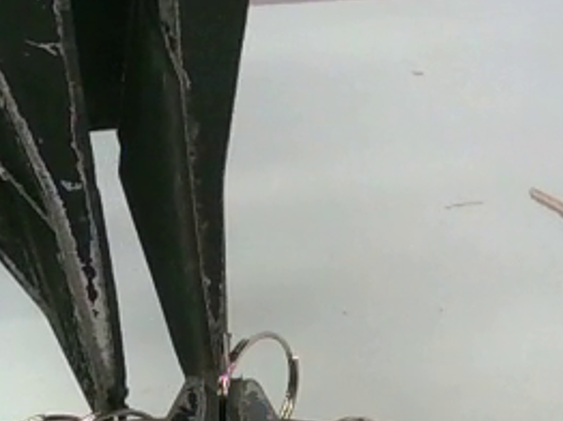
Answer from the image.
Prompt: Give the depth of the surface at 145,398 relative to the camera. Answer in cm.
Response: Approximately 43.9 cm.

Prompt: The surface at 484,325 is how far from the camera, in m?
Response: 0.489 m.

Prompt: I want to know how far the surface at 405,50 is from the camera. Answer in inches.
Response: I'd estimate 26.5 in.

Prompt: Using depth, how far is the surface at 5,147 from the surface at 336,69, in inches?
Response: Roughly 20.2 in in a straight line.

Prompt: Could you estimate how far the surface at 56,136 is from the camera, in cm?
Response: Roughly 14.4 cm from the viewpoint.

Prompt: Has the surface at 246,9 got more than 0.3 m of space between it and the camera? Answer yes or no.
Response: no

